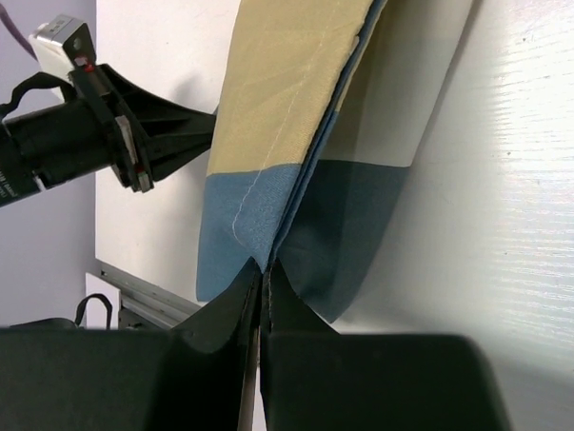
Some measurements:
Of the two, the folded layers located at (290, 116) and the spot at pixel (519, 395), which is closest to the camera?
the folded layers located at (290, 116)
Which is at a greater distance from the camera, the spot at pixel (57, 81) or the spot at pixel (524, 250)?
the spot at pixel (57, 81)
How much distance lies between the folded layers located at (290, 116) and the spot at pixel (98, 89), point to point?
20.9 centimetres
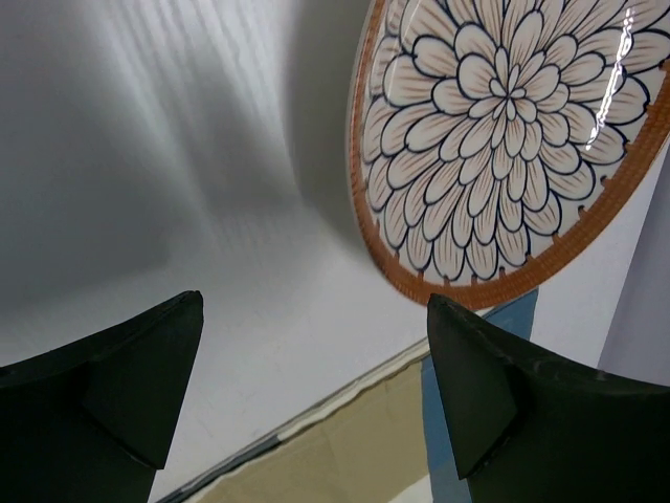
Of the two, the spot at pixel (245, 458) and the spot at pixel (95, 235), which is closest to the camera?
the spot at pixel (95, 235)
Which is at a greater distance from the camera, the spot at pixel (132, 245) or the placemat located at (345, 461)?
the placemat located at (345, 461)
How much distance lies between the placemat located at (345, 461) and the plate located at (513, 136), point to point?
24.6 centimetres
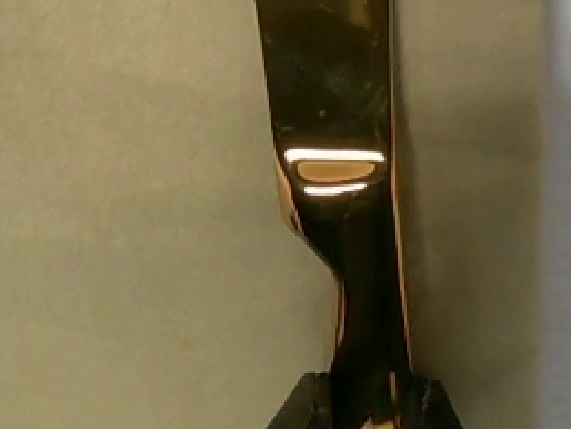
Of the two, the gold knife located at (327, 23) and the spot at pixel (285, 312), which is closest to the camera?
the gold knife located at (327, 23)
Which is at a greater distance from the camera, the spot at pixel (83, 296) or the spot at pixel (458, 1)?
the spot at pixel (83, 296)
How much distance lies between the spot at pixel (83, 296) and the gold knife located at (327, 23), point to point?
6.9 centimetres
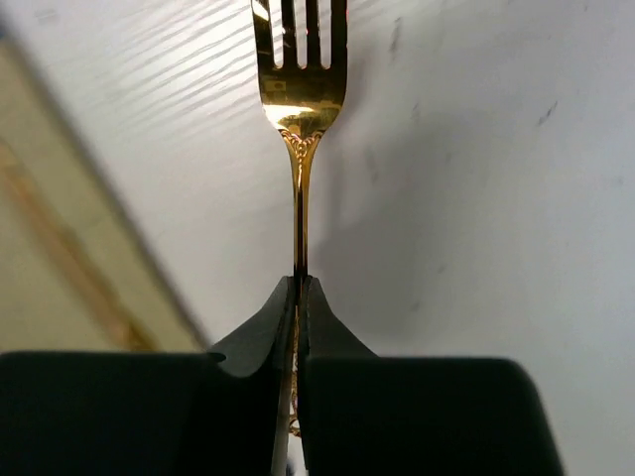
Of the two, the spot at pixel (126, 116) and the gold fork located at (300, 109), which is closest to the camera?
the gold fork located at (300, 109)
Which is at a greater distance from the camera, the spot at pixel (564, 270) or the spot at pixel (80, 415)?
the spot at pixel (564, 270)
How much distance lies between the spot at pixel (197, 249) and the spot at pixel (178, 131), point to point?
5.2 centimetres
